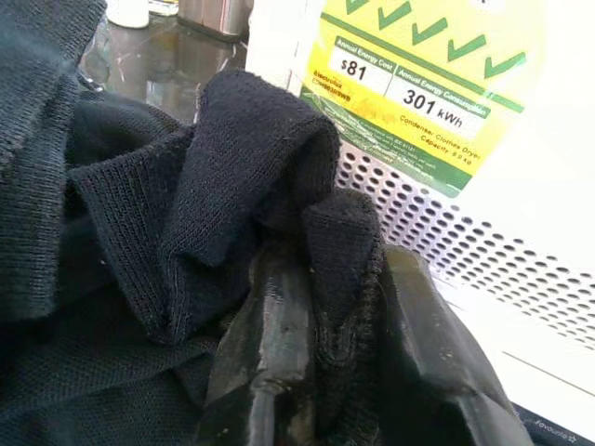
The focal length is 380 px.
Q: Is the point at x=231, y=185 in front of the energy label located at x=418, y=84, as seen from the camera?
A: yep
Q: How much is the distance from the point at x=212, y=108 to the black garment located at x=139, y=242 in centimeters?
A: Best guess: 3.3 cm.
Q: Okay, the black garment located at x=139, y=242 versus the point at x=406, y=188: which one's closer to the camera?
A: I'd say the black garment located at x=139, y=242.
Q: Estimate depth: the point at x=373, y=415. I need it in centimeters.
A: Roughly 6.9 cm.
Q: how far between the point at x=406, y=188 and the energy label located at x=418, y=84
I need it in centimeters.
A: Somewhere around 4.3 cm.
